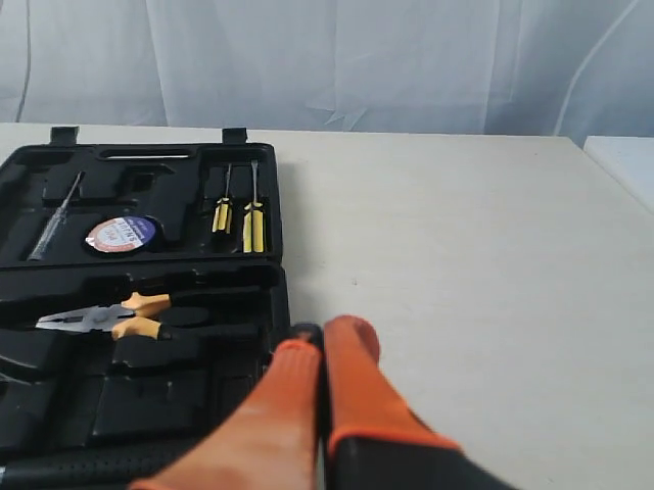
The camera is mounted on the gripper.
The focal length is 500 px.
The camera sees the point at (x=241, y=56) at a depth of 739 mm.
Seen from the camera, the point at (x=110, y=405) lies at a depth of 299 mm.
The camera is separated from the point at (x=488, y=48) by 741 mm.
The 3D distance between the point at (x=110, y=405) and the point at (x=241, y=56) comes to 564 mm.
